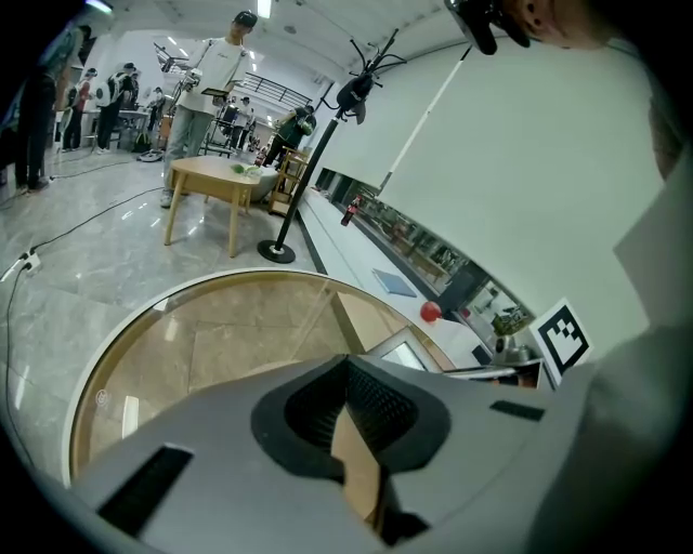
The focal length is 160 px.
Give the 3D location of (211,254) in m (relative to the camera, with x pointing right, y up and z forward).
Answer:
(-0.809, 0.135, 0.816)

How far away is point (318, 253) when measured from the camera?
4.234ft

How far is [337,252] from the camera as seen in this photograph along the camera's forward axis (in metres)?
1.039

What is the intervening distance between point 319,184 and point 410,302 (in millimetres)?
2492

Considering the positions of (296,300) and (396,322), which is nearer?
(296,300)

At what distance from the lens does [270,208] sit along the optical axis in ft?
5.758

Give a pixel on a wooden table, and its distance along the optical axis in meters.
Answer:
[211,174], 0.560 meters

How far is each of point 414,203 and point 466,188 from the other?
0.296 meters

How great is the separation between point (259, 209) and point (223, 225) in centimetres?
69.9

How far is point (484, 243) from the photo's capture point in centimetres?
54.1

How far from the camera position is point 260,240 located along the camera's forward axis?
1.210 m

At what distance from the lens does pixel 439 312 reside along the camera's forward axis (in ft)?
1.896

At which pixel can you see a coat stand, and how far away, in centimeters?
[310, 170], 89.9 centimeters

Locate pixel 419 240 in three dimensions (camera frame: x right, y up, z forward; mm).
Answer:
(483, 243, 1022)

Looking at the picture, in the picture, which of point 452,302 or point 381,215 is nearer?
point 452,302

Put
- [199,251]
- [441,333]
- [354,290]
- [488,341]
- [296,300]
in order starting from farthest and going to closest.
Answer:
1. [199,251]
2. [488,341]
3. [441,333]
4. [354,290]
5. [296,300]

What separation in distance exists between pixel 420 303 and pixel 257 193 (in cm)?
200.8

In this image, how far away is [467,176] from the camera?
0.611 meters

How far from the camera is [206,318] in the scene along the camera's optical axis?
20.3cm
